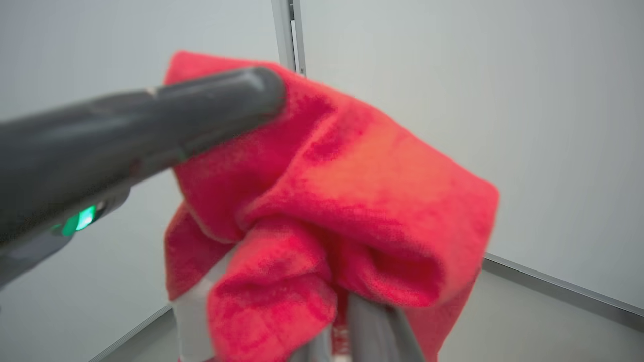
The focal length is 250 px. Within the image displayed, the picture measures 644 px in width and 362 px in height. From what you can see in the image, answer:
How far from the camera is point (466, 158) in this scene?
55.9 centimetres

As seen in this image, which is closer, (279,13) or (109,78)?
(109,78)

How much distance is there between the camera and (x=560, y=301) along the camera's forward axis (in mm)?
574

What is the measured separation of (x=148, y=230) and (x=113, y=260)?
75mm

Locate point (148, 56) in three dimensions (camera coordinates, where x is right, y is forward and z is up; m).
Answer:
(-0.297, 0.414, 0.213)

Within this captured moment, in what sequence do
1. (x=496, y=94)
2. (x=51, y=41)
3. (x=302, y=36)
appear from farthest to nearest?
(x=302, y=36) → (x=496, y=94) → (x=51, y=41)

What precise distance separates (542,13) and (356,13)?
34.8 cm

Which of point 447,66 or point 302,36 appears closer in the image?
point 447,66

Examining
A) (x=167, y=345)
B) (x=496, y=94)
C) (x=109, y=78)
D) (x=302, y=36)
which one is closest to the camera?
(x=109, y=78)

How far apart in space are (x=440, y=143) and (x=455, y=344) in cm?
44.1

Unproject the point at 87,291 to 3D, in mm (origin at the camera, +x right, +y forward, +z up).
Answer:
(-423, 430, -201)

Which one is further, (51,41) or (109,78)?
(109,78)

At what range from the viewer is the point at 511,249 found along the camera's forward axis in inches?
22.86

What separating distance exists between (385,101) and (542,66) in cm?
30.2

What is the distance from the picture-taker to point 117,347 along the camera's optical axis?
0.500m

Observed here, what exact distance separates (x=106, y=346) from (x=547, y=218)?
3.116 ft

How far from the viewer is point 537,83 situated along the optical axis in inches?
16.85

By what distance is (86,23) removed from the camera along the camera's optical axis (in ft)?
1.132

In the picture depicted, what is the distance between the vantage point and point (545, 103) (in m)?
0.433

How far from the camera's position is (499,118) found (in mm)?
488

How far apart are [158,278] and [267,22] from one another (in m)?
0.628

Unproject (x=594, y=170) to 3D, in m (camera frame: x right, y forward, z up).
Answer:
(0.497, 0.427, 0.019)

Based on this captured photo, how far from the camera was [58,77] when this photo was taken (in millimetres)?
339
